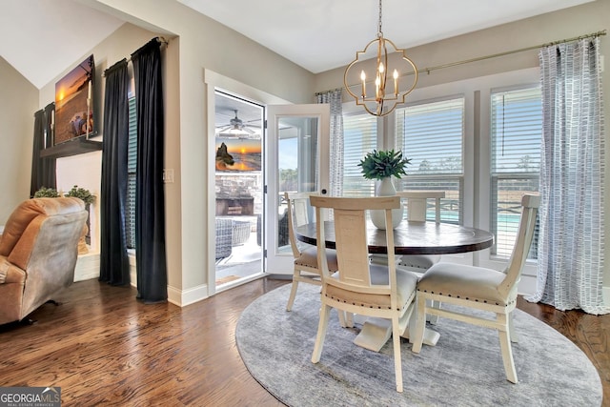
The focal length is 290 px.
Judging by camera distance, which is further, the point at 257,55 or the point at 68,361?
the point at 257,55

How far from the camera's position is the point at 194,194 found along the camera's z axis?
277 centimetres

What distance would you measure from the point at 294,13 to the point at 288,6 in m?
0.14

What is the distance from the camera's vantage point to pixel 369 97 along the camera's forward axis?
379cm

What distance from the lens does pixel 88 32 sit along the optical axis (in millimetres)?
3516

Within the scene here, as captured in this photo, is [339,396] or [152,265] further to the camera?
[152,265]

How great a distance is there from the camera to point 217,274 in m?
3.84

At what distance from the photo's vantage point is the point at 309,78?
421 centimetres

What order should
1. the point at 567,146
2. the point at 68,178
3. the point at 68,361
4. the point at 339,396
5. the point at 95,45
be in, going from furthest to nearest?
the point at 68,178 → the point at 95,45 → the point at 567,146 → the point at 68,361 → the point at 339,396

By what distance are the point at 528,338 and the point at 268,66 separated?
3.64 metres

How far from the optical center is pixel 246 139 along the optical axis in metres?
5.19

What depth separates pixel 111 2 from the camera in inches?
84.7

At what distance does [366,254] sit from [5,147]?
699 cm

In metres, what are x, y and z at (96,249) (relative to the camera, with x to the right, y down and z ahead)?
(-2.73, 0.60, 3.82)

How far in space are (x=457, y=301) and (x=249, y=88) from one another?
2.87 m

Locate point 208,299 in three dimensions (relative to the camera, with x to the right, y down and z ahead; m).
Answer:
(-0.94, 0.93, 2.82)

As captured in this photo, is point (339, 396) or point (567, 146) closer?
point (339, 396)

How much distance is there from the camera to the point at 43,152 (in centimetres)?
482

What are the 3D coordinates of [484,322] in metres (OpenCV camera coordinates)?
(1.01, 0.67, 1.64)

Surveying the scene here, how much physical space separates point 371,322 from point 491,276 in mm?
863

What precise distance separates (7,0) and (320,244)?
4.37 m

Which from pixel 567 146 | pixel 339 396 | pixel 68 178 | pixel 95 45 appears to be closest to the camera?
pixel 339 396

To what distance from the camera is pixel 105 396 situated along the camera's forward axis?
4.80ft
